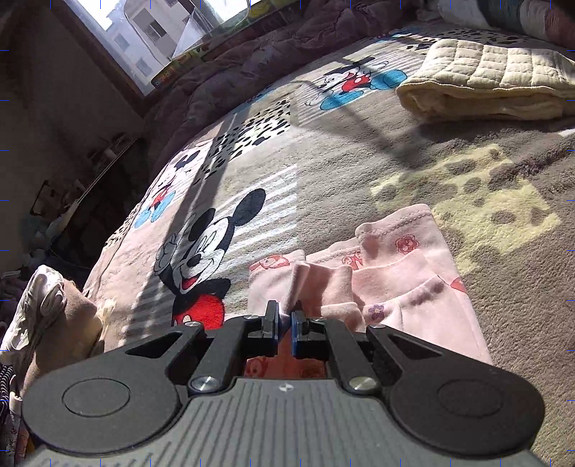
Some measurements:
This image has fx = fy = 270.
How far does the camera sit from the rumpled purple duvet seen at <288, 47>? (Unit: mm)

938 millimetres

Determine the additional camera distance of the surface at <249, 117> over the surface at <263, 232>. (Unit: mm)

459 millimetres

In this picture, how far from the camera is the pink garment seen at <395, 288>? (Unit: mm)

163 millimetres

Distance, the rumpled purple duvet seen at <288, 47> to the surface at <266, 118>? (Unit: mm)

619 millimetres

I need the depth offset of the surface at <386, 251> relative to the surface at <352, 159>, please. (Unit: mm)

-98 millimetres

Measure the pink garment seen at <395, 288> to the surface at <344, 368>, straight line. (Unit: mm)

116 millimetres

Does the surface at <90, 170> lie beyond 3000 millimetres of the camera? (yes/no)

No

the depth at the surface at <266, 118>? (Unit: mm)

630 millimetres

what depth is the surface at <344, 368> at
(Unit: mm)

62 millimetres

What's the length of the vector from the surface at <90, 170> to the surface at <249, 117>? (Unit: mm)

1503 millimetres

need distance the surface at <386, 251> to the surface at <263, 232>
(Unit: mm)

142 millimetres

